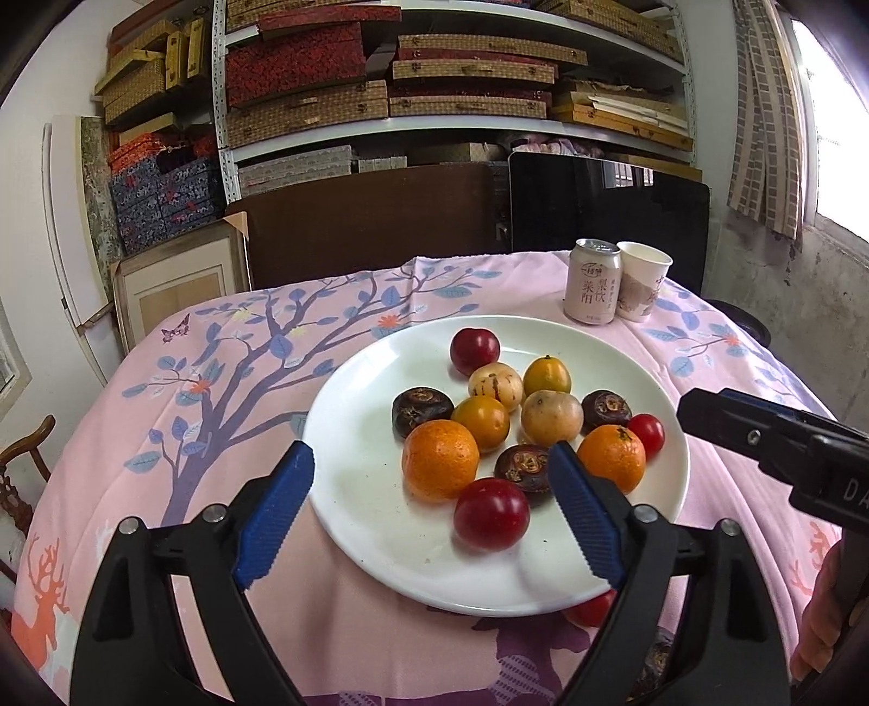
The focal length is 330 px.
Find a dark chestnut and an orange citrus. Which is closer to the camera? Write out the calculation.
Dark chestnut: pixel (417, 405), depth: about 22.2 cm
Orange citrus: pixel (441, 454), depth: about 16.4 cm
Compare the depths: 16.4 < 22.2
Closer to the camera: orange citrus
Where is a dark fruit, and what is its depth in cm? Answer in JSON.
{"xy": [602, 408], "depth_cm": 20.8}
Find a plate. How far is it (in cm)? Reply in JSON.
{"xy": [396, 537], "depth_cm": 16.1}
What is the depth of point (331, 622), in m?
0.127
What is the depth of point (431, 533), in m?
0.167
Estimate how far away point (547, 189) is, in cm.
91.9
